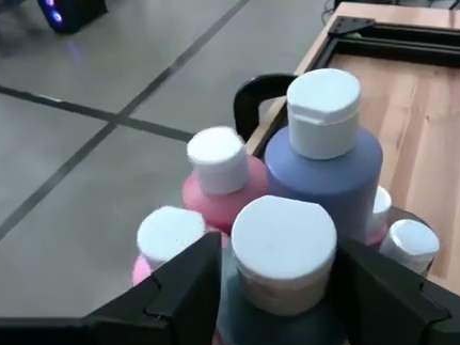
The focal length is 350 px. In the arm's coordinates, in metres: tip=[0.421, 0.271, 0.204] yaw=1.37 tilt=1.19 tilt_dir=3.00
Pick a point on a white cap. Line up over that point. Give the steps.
White cap: at (284, 240)
Where the gripper would land: (278, 255)
Offset right in the picture ≈ 0.003 m
Offset up in the picture ≈ -0.009 m (as if seen from straight overhead; perspective puts the point's pixel above the landing spot)
Picture right, in the arm's axes = (cos(yaw), sin(yaw)) = (cos(1.37), sin(1.37)) = (0.199, 0.980)
Picture up, in the arm's axes = (-sin(yaw), cos(yaw)) = (-0.980, 0.199)
Move = offset right · picture right + offset up · picture up = 0.003 · (0.199, 0.980) + (-0.009) · (-0.980, 0.199) = (0.009, 0.001) m
New position = tip + move = (0.421, 0.271) + (0.009, 0.001) = (0.430, 0.272) m
Distance to move = √(0.009² + 0.001²) = 0.009 m
Lined up before moving (within 0.02 m)? 0.009 < 0.02, so yes
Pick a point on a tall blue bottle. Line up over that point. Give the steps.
Tall blue bottle: at (322, 160)
Where the gripper would land: (278, 255)
Offset right in the picture ≈ 0.021 m
Offset up in the picture ≈ 0.042 m
Picture right, in the arm's axes = (cos(yaw), sin(yaw)) = (cos(1.37), sin(1.37)) = (0.199, 0.980)
Picture up, in the arm's axes = (-sin(yaw), cos(yaw)) = (-0.980, 0.199)
Move = offset right · picture right + offset up · picture up = 0.021 · (0.199, 0.980) + 0.042 · (-0.980, 0.199) = (-0.037, 0.029) m
New position = tip + move = (0.421, 0.271) + (-0.037, 0.029) = (0.384, 0.300) m
Distance to move = √((-0.037)² + 0.029²) = 0.047 m
Lined up before moving (within 0.02 m)? 0.047 ≥ 0.02, so no
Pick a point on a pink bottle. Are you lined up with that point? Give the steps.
Pink bottle: at (218, 175)
Where the gripper would land: (278, 255)
Offset right in the picture ≈ -0.024 m
Offset up in the picture ≈ 0.054 m
Picture right, in the arm's axes = (cos(yaw), sin(yaw)) = (cos(1.37), sin(1.37)) = (0.199, 0.980)
Picture up, in the arm's axes = (-sin(yaw), cos(yaw)) = (-0.980, 0.199)
Move = offset right · picture right + offset up · picture up = -0.024 · (0.199, 0.980) + 0.054 · (-0.980, 0.199) = (-0.058, -0.013) m
New position = tip + move = (0.421, 0.271) + (-0.058, -0.013) = (0.363, 0.258) m
Distance to move = √((-0.058)² + (-0.013)²) = 0.059 m
Lined up (within 0.02 m)? 0.059 ≥ 0.02, so no
